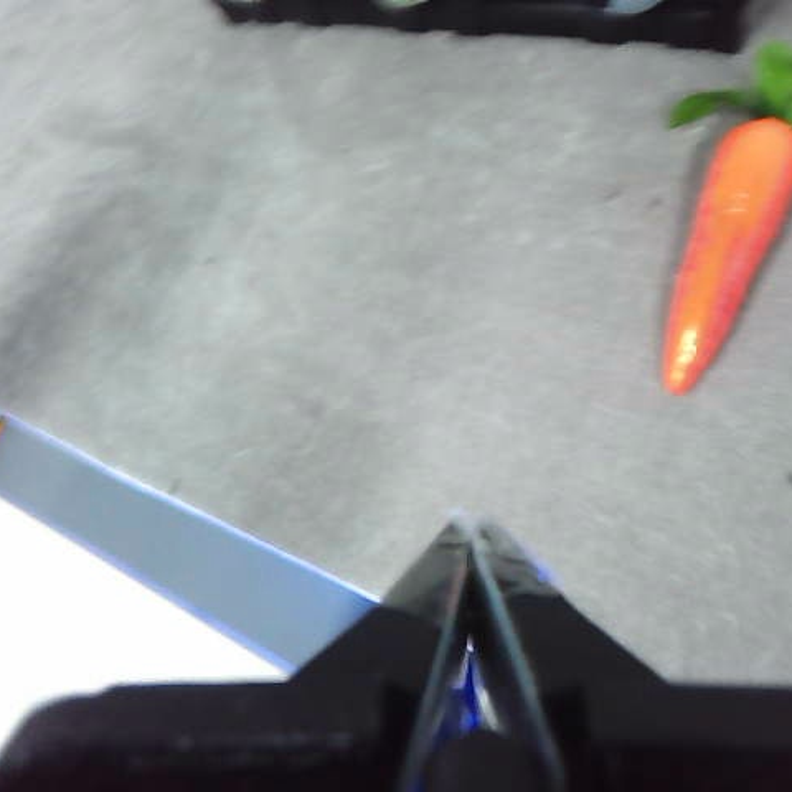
Q1. What's the forward offset of the carrot from the fingertips along the tool axis? In inches, please.
A1. 10.1 inches

Q2. left/right distance from the fingertips to the carrot
In inches, please.
A2. 5.4 inches right

Q3. Seen from my wrist camera, is the carrot above or below my line, and how far? In inches, please.
A3. 1.8 inches up

